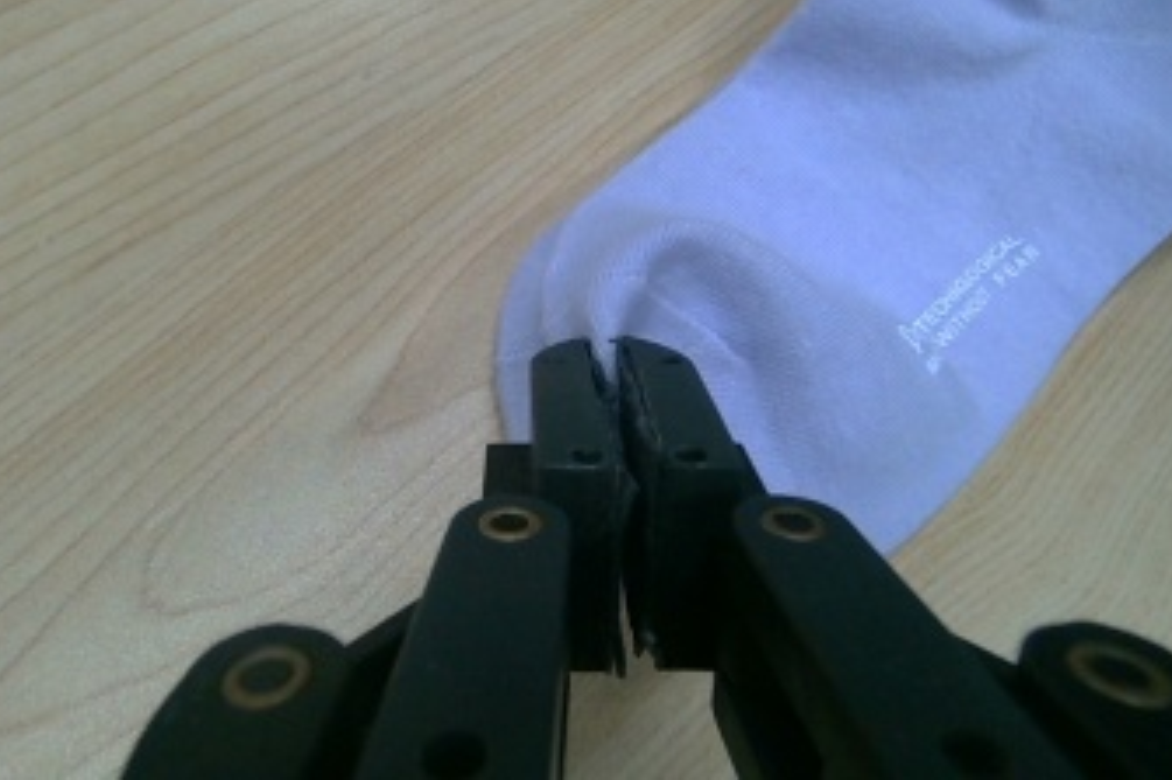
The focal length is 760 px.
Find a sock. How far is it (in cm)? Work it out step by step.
Location: (872, 232)
Edge pixels: (756, 58), (1055, 357)
Span in pixels = √((1055 − 756)² + (357 − 58)²) = 423 px
Physical span ≈ 8.3 cm
Distance = focal length × physical span / span in pixels = 760 × 8.3 / 423 = 14.9 cm
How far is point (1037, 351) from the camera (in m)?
0.137
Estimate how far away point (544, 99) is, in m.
0.157
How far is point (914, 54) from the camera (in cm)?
15.8
